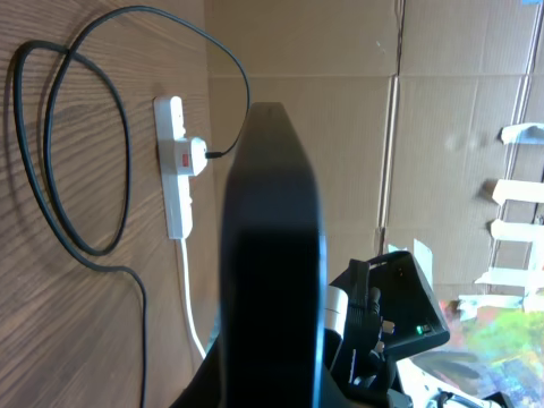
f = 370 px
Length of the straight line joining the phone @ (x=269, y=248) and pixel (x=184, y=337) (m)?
around 0.630 metres

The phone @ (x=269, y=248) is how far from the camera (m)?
around 0.055 metres

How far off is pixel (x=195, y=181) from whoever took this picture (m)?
around 0.700 metres

